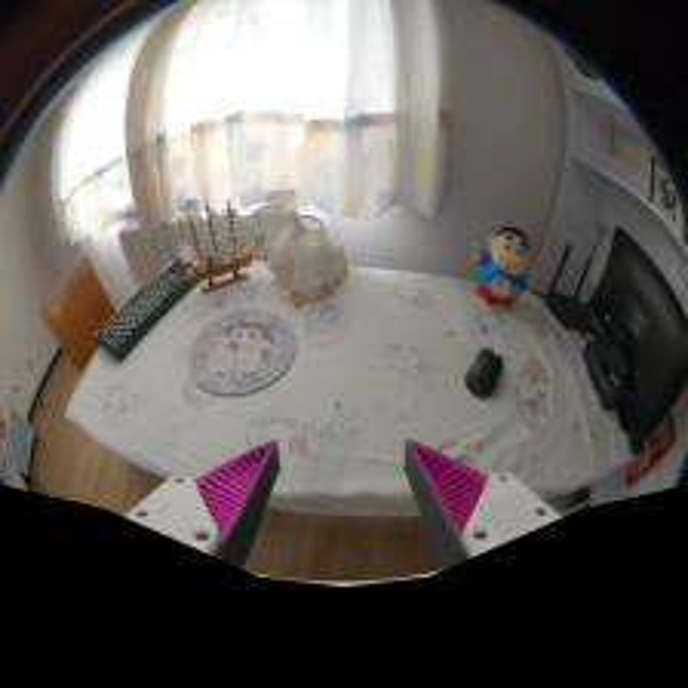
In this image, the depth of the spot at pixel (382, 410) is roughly 43 cm.
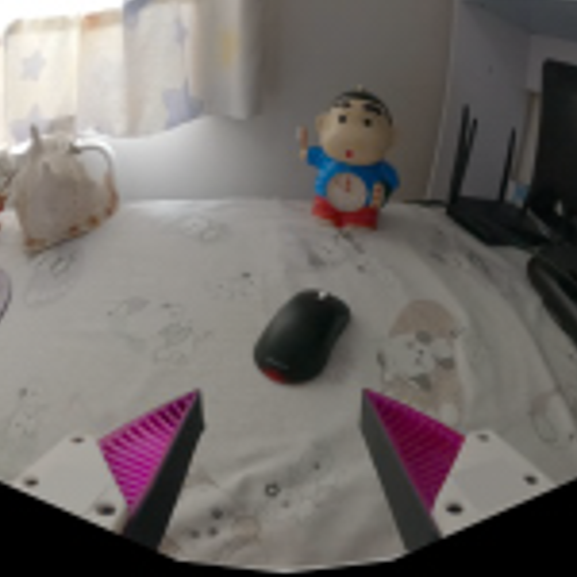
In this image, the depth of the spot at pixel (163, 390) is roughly 28 cm.
